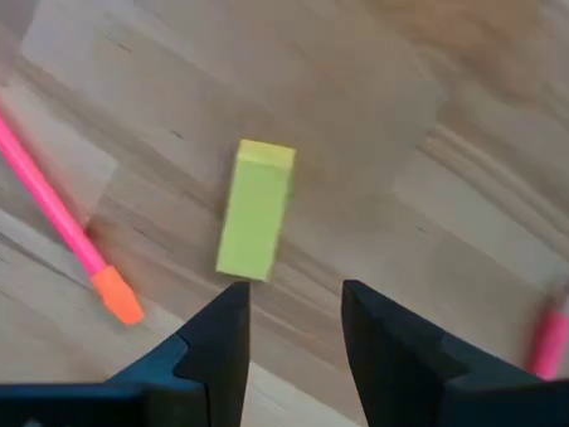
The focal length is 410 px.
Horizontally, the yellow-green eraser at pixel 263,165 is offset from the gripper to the left.
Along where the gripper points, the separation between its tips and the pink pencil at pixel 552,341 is 34 millimetres.
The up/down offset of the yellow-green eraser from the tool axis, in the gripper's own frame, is 25 millimetres up.
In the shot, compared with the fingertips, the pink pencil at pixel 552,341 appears lower.
